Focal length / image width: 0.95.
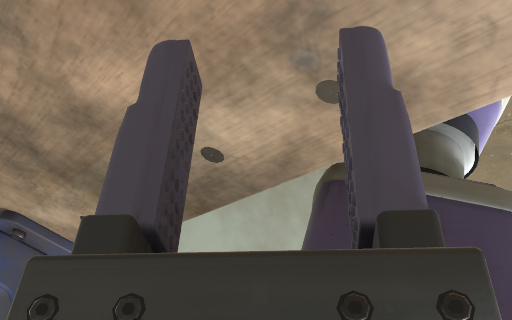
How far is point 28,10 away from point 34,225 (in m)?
0.355

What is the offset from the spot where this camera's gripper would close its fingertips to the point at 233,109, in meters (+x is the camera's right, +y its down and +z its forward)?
(-0.017, -0.006, 0.190)

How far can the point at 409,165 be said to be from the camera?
9.0cm

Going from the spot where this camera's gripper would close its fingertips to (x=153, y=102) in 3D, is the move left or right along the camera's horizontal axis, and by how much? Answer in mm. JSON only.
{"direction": "left", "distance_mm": 26}

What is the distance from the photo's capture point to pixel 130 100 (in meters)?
0.340

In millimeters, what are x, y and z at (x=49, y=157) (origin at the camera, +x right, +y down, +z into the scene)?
(-188, -2, 443)

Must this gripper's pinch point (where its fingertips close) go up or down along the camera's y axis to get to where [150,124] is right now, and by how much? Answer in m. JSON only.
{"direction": "down", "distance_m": 0.019}

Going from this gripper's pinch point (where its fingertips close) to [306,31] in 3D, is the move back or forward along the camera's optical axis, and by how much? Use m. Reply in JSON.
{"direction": "forward", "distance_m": 0.124}

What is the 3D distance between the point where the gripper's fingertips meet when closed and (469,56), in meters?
0.151

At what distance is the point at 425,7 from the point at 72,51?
217mm

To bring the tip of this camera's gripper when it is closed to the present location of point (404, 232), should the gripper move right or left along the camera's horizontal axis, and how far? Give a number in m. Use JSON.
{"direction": "right", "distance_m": 0.022}

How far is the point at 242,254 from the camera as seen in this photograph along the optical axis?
7.2cm

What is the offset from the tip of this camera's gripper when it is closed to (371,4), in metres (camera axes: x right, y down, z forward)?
(0.052, -0.046, 0.101)

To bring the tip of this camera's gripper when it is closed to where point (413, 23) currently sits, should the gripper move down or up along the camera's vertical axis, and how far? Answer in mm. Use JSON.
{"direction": "up", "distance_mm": 38}

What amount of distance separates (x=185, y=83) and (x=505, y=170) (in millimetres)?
1679

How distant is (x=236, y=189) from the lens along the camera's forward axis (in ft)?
1.302

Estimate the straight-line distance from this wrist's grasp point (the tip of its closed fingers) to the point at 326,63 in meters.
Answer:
0.144

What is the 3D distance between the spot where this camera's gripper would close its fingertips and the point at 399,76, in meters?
0.151

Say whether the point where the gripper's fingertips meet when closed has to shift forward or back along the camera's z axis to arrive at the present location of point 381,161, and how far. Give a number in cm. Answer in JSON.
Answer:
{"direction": "back", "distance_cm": 3.6}

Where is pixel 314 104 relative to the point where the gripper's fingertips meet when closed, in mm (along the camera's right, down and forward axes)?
(32, -7, 165)
